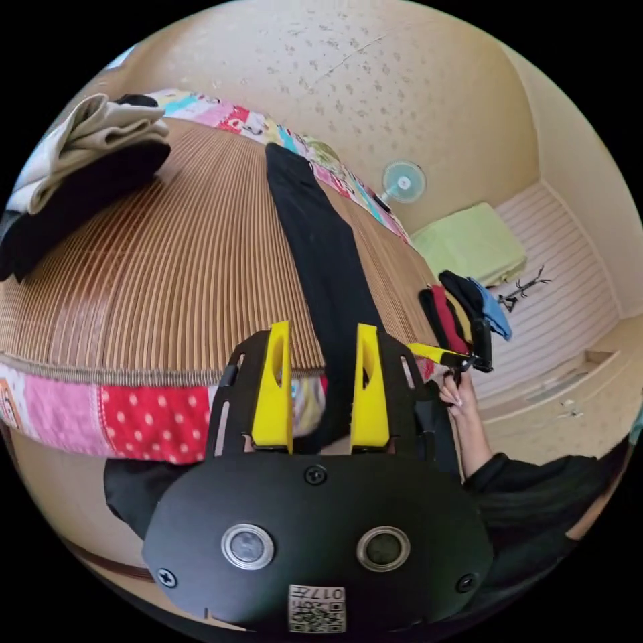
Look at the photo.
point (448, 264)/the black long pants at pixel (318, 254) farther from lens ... Point (448, 264)
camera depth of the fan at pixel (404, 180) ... 4.0 ft
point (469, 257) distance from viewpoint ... 6.2 ft
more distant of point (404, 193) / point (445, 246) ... Point (445, 246)
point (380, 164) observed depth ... 4.3 ft
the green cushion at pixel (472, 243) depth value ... 6.2 ft
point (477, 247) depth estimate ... 6.0 ft
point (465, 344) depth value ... 2.3 ft
